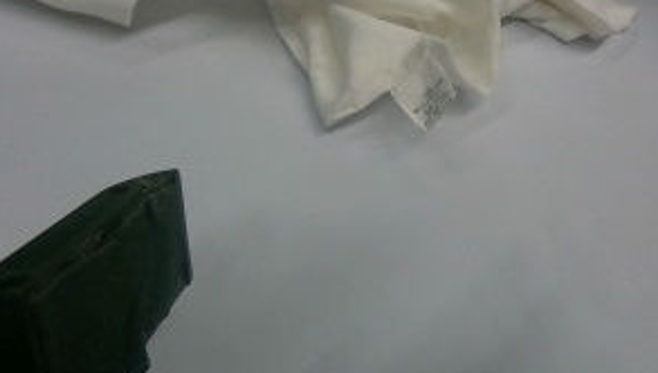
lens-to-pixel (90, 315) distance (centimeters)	6.5
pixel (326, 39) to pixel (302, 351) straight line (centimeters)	12.5
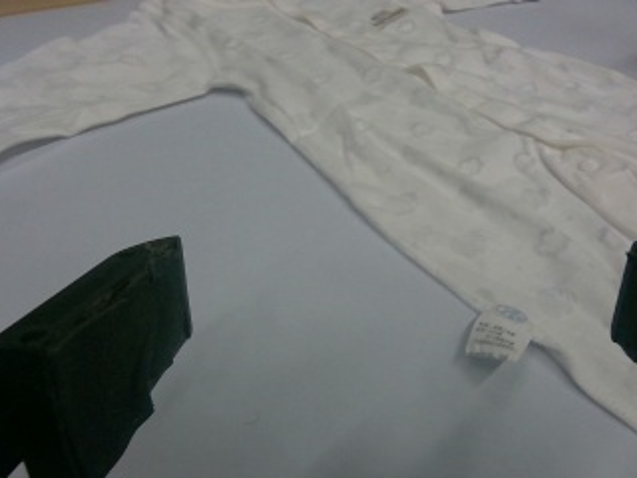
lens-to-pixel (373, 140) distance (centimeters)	26.0
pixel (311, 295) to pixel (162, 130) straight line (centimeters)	14.2
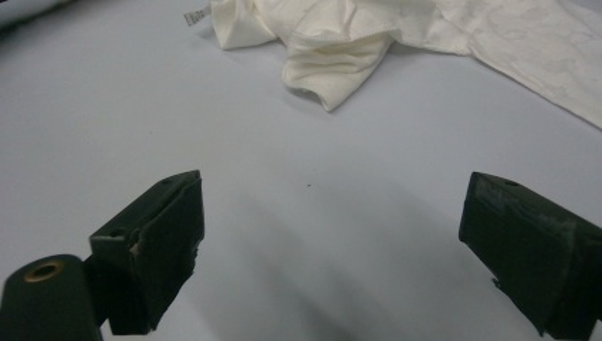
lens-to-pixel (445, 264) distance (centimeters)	13.8
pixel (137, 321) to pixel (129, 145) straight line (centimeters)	17.6
